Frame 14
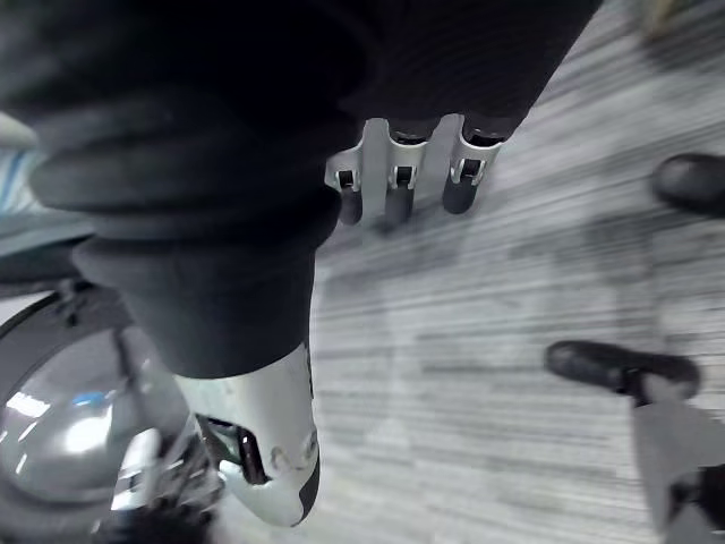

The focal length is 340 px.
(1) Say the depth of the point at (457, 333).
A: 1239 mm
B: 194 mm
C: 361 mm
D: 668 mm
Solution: D
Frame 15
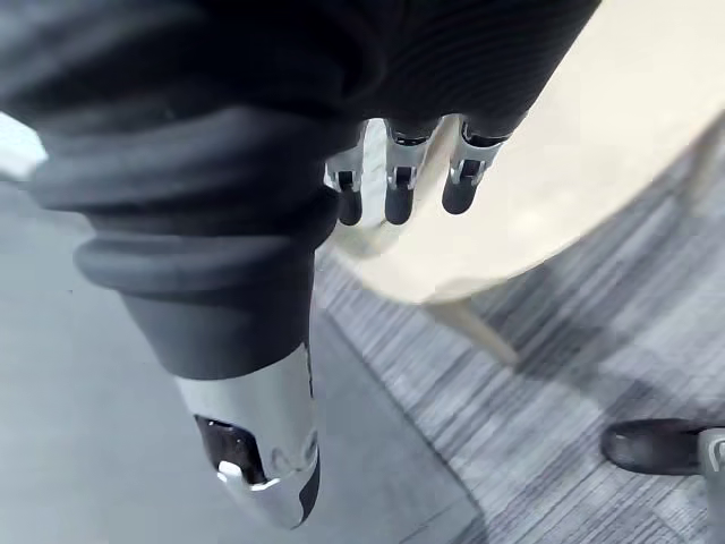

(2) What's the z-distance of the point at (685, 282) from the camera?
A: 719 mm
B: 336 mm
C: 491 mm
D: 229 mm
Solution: C
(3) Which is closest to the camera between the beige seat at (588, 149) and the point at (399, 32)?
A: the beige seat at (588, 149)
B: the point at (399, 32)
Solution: B
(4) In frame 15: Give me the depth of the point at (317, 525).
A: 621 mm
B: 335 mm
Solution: B
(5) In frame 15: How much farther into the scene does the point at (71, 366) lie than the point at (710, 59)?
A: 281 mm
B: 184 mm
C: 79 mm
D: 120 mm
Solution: D
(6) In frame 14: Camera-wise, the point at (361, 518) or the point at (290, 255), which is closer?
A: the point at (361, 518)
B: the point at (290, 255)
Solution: B
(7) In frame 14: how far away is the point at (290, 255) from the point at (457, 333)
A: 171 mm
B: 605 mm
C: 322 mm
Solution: B
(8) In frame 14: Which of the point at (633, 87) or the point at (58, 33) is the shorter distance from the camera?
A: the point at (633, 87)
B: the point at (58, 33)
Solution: B
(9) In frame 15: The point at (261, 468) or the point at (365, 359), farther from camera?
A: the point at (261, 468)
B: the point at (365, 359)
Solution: B
